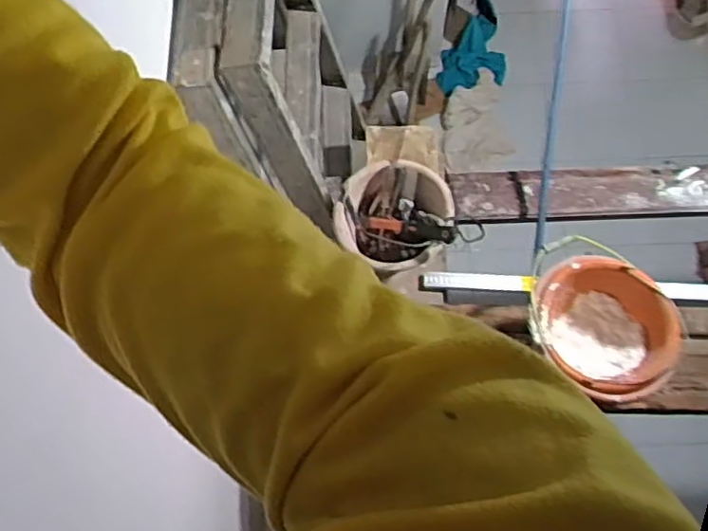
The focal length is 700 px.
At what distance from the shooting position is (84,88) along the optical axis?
262mm

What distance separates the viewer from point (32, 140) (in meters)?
0.260

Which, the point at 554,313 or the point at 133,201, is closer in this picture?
the point at 133,201

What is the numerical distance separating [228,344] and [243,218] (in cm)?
5.1

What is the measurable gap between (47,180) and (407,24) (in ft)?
8.801

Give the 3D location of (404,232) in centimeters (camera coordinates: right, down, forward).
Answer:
(11.1, -7.2, 153.3)

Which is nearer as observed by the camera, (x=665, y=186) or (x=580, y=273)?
(x=580, y=273)

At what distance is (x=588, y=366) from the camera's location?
56.54 inches

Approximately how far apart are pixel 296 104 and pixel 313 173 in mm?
206

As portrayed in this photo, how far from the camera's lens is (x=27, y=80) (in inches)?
9.95

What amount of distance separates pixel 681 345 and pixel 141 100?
52.77 inches

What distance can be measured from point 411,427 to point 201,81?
1052 mm

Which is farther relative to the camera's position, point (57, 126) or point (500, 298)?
point (500, 298)

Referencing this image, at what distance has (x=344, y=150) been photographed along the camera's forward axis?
1888 millimetres

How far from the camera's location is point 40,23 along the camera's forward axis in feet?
0.850

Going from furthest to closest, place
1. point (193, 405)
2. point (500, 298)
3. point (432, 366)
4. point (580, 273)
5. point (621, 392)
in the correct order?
point (500, 298) → point (580, 273) → point (621, 392) → point (193, 405) → point (432, 366)

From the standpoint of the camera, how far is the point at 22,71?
0.251m

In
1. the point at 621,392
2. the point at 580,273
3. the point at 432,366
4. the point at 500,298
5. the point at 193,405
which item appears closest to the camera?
the point at 432,366

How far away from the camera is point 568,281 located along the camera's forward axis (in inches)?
56.58

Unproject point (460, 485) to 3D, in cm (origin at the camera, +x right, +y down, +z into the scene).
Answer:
(3.1, 6.5, 20.5)

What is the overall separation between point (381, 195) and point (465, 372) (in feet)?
4.359

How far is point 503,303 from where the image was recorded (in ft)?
5.094

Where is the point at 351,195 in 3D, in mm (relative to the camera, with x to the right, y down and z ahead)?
(-5, -156, 1566)
